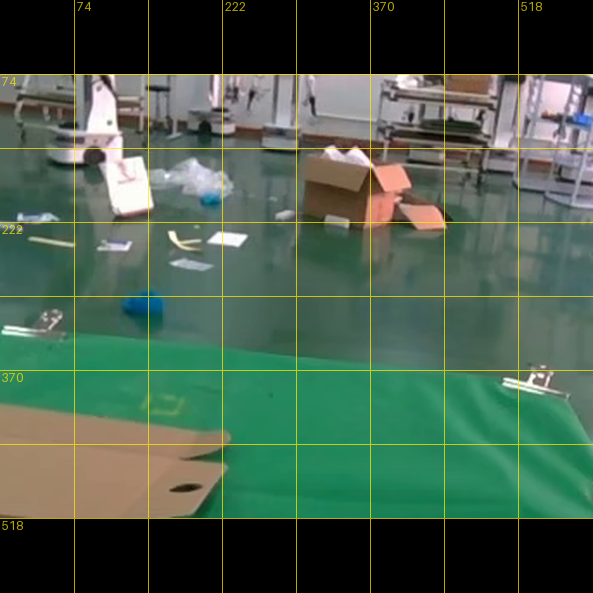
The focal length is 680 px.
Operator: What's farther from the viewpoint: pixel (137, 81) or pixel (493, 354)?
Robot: pixel (137, 81)
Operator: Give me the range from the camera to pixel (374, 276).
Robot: 358 centimeters
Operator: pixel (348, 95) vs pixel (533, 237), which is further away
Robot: pixel (348, 95)
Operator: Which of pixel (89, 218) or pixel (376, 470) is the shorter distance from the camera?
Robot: pixel (376, 470)
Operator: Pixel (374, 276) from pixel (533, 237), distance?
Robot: 148 centimeters
